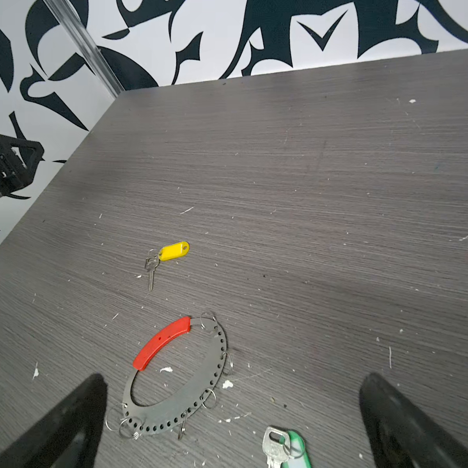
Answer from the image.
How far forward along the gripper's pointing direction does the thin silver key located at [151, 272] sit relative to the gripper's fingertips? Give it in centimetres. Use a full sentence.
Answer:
Along the tool axis, the thin silver key located at [151, 272] sits beyond the tool tip by 25.3 cm.
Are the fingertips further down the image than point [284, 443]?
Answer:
No.
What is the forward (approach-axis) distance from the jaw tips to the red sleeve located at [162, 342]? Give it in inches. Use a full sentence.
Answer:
The gripper's remaining advance to be level with the red sleeve located at [162, 342] is 6.5 in.
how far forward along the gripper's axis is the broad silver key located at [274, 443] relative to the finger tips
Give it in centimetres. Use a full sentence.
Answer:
The forward distance from the fingertips along the tool axis to the broad silver key located at [274, 443] is 6.6 cm.
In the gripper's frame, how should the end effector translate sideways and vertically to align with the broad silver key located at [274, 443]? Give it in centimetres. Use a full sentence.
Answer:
To line the gripper up with the broad silver key located at [274, 443] in its own frame, it should move 3.6 cm right and 16.5 cm down.
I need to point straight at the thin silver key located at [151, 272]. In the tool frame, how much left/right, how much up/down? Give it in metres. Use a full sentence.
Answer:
In the gripper's frame, pointing the fingers straight at the thin silver key located at [151, 272] calls for a shift of 0.115 m left and 0.123 m down.
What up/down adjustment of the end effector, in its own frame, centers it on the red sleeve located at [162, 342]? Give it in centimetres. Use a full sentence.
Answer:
In the gripper's own frame, the vertical correction needed to align with the red sleeve located at [162, 342] is 15.7 cm down.
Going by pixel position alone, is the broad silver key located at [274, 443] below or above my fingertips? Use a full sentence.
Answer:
The broad silver key located at [274, 443] appears below the fingertips in the picture.
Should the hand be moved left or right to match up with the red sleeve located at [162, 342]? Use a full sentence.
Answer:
To center on the red sleeve located at [162, 342], the arm must translate left.
